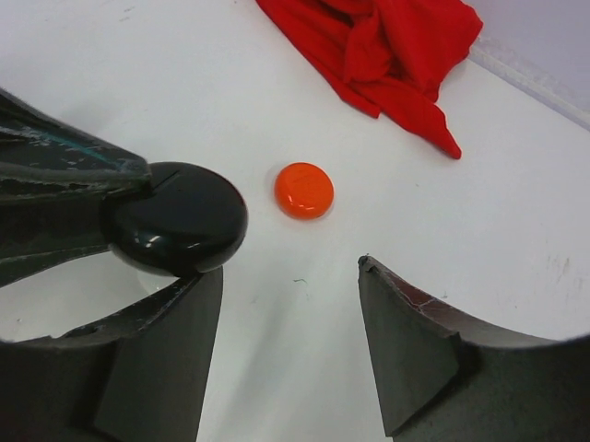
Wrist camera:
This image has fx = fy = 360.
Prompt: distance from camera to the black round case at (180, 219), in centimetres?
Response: Approximately 11.2 centimetres.

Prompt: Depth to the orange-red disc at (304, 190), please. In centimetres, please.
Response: 28.2 centimetres or so.

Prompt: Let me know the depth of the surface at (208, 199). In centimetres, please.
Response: I'd estimate 12.2 centimetres.

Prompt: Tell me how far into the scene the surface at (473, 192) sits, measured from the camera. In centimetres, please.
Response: I'd say 35.8 centimetres.

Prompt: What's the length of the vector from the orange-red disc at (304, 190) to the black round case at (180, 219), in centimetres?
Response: Roughly 17.7 centimetres.

